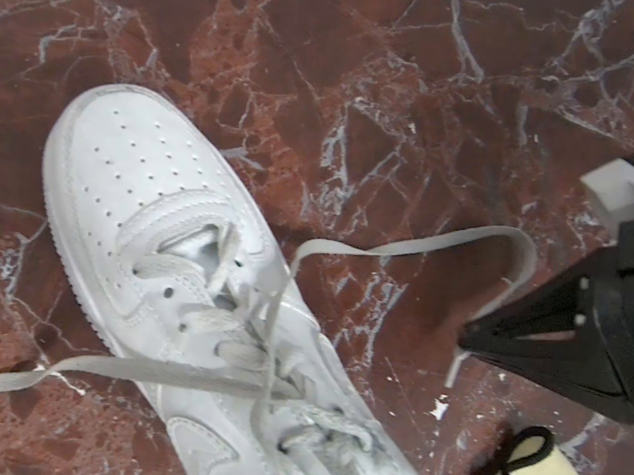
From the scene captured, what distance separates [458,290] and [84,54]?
10.22 inches

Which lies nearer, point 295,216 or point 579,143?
point 295,216

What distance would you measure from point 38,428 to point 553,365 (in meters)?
0.243

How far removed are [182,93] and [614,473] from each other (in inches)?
14.25

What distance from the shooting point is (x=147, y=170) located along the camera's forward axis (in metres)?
0.185

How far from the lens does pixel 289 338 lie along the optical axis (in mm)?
184

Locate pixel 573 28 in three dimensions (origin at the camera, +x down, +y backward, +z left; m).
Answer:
(-0.143, -0.433, -0.180)

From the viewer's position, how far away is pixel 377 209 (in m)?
0.313

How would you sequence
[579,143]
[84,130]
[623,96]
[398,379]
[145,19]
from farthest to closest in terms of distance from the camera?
[623,96]
[579,143]
[398,379]
[145,19]
[84,130]

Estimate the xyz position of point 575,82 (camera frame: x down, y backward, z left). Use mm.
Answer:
(-104, -422, -179)

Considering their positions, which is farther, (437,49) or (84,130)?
(437,49)

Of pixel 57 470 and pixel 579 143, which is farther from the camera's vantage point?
pixel 579 143

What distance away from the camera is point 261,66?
0.293m

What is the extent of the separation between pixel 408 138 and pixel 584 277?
0.125 m

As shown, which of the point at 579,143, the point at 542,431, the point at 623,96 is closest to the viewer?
the point at 542,431

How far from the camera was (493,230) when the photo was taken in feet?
1.165

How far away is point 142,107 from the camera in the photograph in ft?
0.649

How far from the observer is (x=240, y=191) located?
0.223 m

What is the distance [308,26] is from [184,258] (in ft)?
0.636

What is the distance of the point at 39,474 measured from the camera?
188mm

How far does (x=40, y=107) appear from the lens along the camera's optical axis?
223 millimetres

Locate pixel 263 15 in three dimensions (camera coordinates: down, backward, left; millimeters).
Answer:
(-126, -301, 36)
